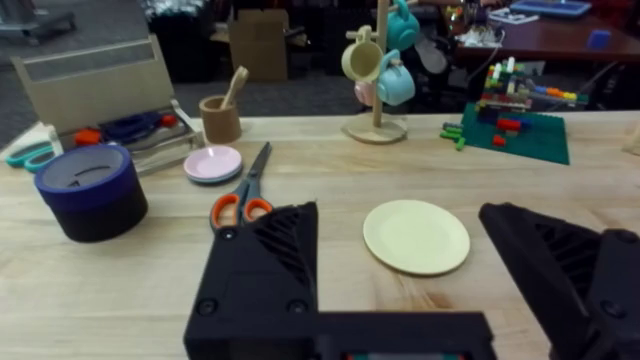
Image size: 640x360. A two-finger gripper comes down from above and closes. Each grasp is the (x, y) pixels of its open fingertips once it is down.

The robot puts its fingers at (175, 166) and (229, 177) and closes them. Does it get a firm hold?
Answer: No

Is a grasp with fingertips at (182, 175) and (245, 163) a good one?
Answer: Yes

